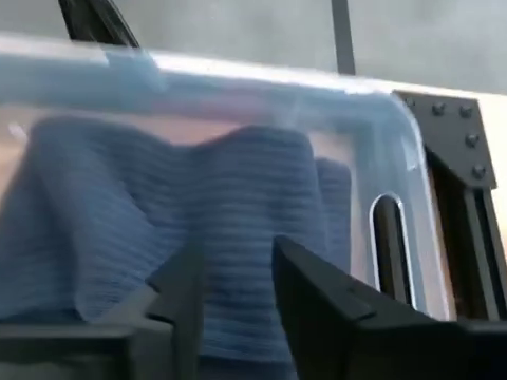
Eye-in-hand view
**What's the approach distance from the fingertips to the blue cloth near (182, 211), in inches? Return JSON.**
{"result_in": 1.4}

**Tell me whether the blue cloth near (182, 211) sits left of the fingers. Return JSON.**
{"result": true}

